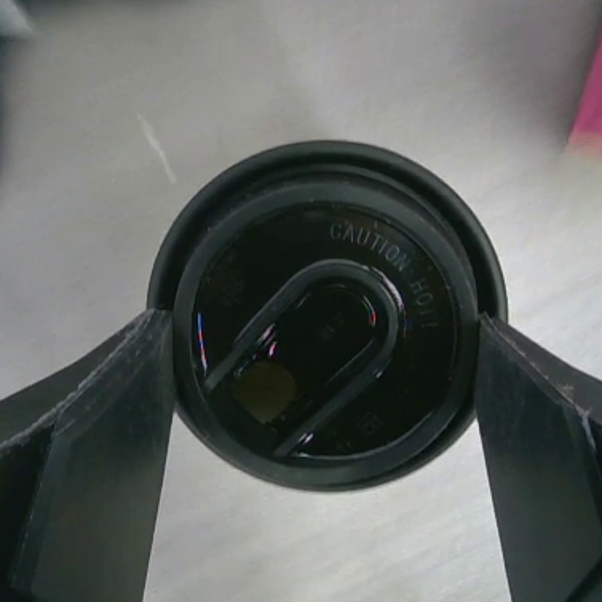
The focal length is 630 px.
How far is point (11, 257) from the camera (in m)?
0.34
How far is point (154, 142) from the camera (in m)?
0.34
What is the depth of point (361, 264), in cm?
14.0
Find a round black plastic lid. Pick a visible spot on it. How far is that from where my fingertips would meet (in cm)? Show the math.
Where the fingertips would meet: at (325, 326), depth ≈ 14.9 cm
Round black plastic lid: at (326, 278), depth ≈ 13.9 cm
Forward = object depth − fingertip depth = 13.9 − 14.9 = -1.0 cm
Right of the fingertips ≈ 0.0 cm
Down from the fingertips ≈ -1.2 cm
Straight-line distance = √(forward² + right² + down²) = √((-1.0)² + 0.0² + (-1.2)²) = 1.6 cm
